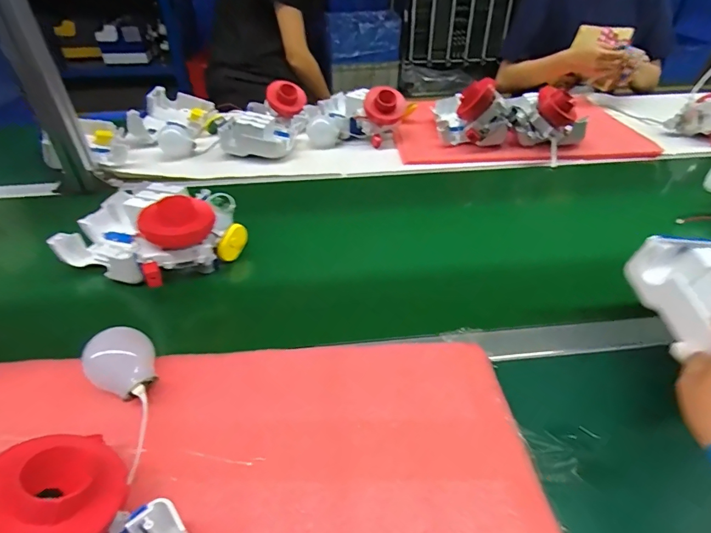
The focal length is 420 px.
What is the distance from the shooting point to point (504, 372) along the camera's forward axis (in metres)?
0.488

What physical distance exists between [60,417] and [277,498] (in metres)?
0.253

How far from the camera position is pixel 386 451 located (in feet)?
1.215

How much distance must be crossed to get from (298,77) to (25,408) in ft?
3.944

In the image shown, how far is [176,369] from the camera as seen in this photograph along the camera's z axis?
43.3cm

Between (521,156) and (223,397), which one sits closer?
(223,397)

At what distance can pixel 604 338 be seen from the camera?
46.9cm

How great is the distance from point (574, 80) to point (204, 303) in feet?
3.823

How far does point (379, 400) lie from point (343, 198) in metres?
0.457

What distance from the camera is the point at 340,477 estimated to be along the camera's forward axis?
357 mm

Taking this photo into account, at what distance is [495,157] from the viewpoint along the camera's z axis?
85.9 centimetres

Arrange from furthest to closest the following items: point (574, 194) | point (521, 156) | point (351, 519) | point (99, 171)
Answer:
point (574, 194)
point (521, 156)
point (99, 171)
point (351, 519)

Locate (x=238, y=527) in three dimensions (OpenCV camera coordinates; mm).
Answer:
(-90, 201, 325)

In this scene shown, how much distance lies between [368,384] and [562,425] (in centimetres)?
22.2

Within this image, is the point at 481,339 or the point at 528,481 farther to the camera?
the point at 481,339

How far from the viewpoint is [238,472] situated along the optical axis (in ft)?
1.172

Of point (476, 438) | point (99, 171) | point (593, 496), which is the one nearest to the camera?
point (476, 438)

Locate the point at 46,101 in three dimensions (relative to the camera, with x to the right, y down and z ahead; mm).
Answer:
(-464, -248, 634)

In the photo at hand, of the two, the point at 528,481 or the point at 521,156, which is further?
the point at 521,156

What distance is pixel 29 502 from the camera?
0.853 feet

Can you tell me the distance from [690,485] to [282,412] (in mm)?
379

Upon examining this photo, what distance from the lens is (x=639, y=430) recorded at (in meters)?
0.424

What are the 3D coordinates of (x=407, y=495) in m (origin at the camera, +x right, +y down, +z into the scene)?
(0.042, 0.186, 0.342)
